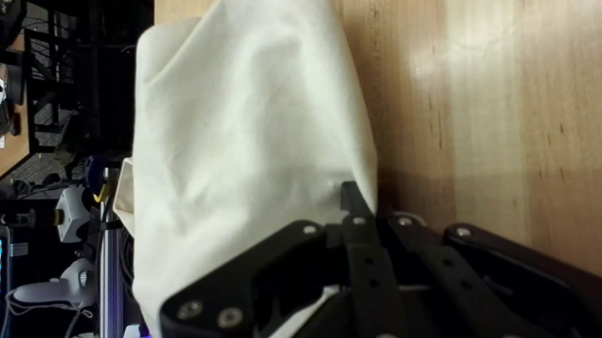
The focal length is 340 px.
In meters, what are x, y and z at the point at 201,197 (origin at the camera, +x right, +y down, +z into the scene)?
(-0.054, 0.016, 0.186)

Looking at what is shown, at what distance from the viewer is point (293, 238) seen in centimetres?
11.3

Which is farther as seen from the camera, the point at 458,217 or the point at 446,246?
the point at 458,217

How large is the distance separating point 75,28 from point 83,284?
13.720 ft

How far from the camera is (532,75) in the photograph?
0.441 feet

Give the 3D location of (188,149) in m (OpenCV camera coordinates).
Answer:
(-0.064, -0.011, 0.195)

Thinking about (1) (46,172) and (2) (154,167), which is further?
(1) (46,172)

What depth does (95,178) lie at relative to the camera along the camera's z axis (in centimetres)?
59.8

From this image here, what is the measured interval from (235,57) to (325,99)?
0.06m

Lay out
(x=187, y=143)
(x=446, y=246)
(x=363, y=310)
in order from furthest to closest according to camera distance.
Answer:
(x=187, y=143), (x=446, y=246), (x=363, y=310)

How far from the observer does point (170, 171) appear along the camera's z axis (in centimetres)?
19.4

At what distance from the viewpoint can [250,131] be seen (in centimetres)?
17.6

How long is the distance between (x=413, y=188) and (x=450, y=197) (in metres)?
0.02

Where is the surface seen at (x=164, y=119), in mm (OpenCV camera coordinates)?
(-78, -28, 197)

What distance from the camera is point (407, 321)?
0.08m

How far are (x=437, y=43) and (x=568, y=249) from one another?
99 millimetres

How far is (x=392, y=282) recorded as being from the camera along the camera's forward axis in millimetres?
88

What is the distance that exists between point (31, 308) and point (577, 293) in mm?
878

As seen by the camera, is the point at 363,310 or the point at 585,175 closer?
the point at 363,310

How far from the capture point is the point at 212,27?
0.627 ft

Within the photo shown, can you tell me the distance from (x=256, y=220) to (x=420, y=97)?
9.7cm

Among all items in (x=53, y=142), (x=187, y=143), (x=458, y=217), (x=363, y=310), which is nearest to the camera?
(x=363, y=310)

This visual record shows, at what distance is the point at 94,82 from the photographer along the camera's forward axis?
2458 millimetres
